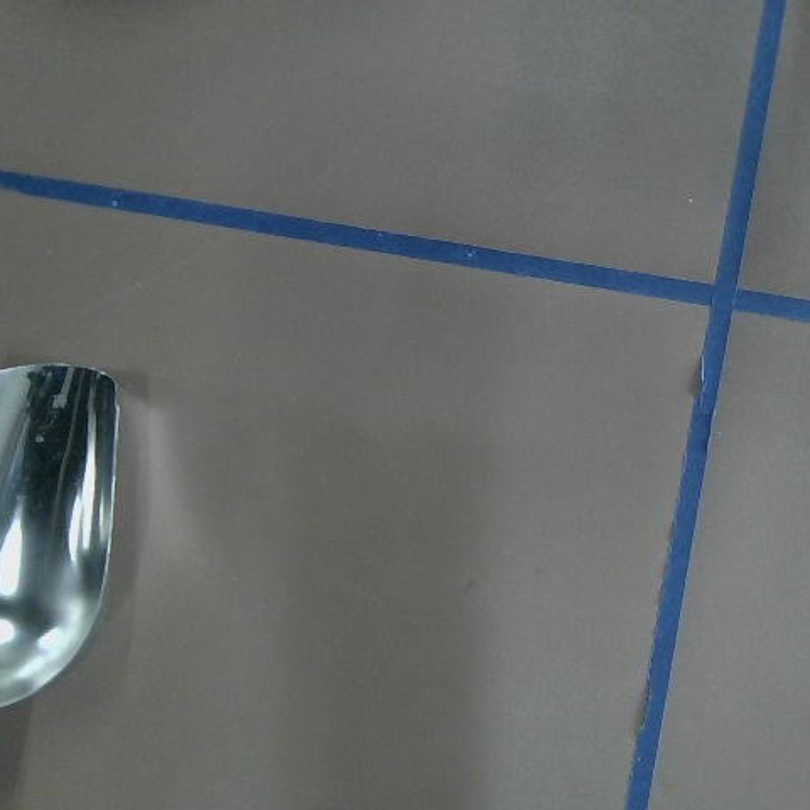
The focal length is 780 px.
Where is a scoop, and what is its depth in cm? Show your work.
Pixel: (46, 417)
Opposite edges: (47, 365), (47, 684)
Apparent size = 684 - 365 = 319 px
Physical size ≈ 14.6 cm
Depth = focal length × physical size / apparent size = 780 × 14.6 / 319 = 35.7 cm
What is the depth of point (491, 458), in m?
0.363
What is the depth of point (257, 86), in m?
0.366
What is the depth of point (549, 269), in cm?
36.2
